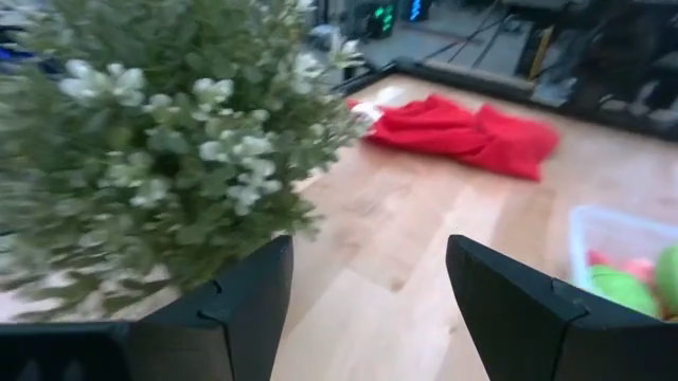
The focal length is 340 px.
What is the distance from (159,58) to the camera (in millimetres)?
126

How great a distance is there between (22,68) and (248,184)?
0.255 feet

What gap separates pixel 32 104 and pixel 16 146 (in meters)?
0.015

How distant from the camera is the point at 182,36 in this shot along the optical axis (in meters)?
0.129

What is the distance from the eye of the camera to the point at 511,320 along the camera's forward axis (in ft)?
0.240

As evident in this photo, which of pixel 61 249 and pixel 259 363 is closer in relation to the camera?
pixel 259 363

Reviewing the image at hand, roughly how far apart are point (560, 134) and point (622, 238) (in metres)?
0.301

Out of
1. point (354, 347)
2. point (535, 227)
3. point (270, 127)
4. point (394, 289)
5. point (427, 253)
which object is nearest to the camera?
point (270, 127)

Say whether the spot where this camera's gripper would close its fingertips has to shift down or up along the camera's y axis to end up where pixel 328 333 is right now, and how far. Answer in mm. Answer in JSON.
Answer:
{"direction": "down", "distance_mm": 77}

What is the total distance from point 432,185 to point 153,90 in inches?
12.79

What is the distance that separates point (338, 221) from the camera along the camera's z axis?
33.1cm

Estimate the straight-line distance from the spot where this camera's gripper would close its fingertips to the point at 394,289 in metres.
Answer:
0.173

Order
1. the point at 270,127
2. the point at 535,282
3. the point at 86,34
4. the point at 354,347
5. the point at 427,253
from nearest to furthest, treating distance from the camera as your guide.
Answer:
the point at 535,282
the point at 86,34
the point at 270,127
the point at 354,347
the point at 427,253

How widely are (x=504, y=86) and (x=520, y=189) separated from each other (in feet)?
1.193

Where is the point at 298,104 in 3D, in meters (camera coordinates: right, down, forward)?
(-0.019, -0.039, 0.150)

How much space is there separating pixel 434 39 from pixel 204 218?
14.298ft

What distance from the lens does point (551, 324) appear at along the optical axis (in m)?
0.061

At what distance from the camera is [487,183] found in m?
0.405

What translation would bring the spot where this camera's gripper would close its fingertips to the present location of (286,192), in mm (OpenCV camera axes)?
(-33, -20, 33)

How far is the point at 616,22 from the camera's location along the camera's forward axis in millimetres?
521

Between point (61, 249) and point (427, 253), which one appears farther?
point (427, 253)

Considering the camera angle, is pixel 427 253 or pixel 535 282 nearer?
pixel 535 282

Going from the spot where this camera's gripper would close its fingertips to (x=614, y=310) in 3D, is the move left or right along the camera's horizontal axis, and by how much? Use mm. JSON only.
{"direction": "right", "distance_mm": 38}

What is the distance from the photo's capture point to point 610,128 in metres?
0.572

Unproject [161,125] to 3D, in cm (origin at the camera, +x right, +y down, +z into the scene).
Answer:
(-5.9, -2.3, 11.2)

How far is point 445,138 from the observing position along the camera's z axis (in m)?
0.438

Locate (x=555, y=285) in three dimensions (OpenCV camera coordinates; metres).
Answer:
(0.044, 0.019, 0.070)
